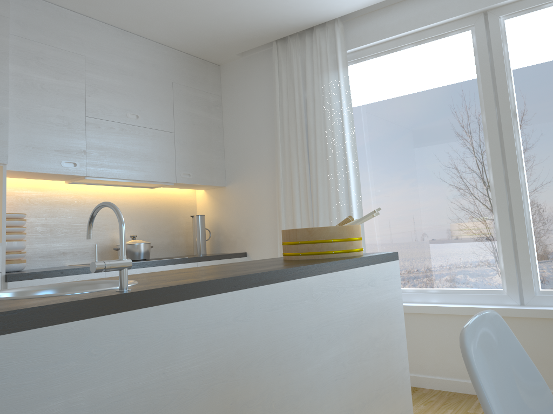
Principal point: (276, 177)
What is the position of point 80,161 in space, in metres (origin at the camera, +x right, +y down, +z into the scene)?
(-1.32, -0.10, 3.21)

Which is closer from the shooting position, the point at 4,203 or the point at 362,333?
the point at 362,333

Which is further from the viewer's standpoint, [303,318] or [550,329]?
[550,329]

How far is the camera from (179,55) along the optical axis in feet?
13.4

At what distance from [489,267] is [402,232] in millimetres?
613

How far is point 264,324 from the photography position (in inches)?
55.9

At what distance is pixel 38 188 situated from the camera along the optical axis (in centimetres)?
335

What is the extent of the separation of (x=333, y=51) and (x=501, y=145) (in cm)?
143

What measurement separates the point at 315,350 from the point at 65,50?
2665 millimetres

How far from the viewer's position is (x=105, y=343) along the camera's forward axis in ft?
3.25

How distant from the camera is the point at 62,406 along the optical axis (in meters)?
0.90

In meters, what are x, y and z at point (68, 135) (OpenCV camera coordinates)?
(-1.38, -0.28, 3.16)

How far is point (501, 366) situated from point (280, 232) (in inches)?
121

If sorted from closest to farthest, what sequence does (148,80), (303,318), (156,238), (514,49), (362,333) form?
(303,318) → (362,333) → (514,49) → (148,80) → (156,238)

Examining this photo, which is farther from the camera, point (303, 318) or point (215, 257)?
point (215, 257)

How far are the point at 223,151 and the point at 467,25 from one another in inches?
89.2

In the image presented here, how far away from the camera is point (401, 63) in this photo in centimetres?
354

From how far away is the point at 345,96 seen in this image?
365cm

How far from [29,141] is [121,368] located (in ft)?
7.73

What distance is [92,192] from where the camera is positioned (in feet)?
12.1

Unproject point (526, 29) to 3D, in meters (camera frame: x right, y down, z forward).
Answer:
(1.60, -0.94, 3.06)

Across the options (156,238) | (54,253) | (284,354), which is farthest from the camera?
(156,238)

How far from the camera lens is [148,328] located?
1.09 meters
